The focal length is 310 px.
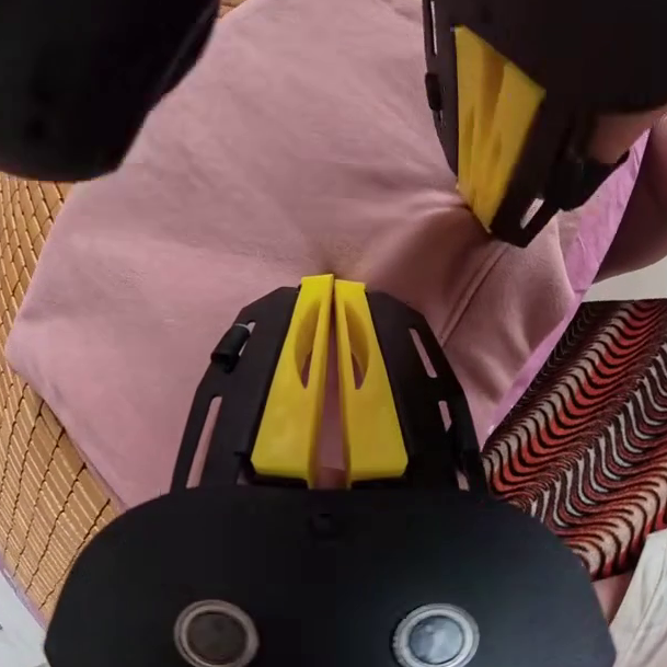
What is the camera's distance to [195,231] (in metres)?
0.162

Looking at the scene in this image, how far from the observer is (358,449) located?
70mm

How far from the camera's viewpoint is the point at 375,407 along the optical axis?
78mm

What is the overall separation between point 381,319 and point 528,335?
109 millimetres

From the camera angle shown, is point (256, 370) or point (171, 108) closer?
point (256, 370)

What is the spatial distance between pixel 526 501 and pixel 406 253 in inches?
10.11

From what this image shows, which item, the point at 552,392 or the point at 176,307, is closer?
the point at 176,307

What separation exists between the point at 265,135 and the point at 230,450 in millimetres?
170

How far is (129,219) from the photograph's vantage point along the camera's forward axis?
162 millimetres

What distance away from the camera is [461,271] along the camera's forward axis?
151 mm

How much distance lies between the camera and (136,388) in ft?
0.556

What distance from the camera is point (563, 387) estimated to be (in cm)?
30.0

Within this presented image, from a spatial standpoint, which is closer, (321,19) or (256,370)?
(256,370)

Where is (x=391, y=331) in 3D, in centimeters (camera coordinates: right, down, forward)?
(1.8, 0.0, 9.7)

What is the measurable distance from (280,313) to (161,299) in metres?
0.106

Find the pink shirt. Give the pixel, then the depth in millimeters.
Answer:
[271, 126], 156 millimeters

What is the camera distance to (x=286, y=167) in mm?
158

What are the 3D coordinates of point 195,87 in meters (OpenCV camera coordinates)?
(-0.098, -0.164, 0.154)
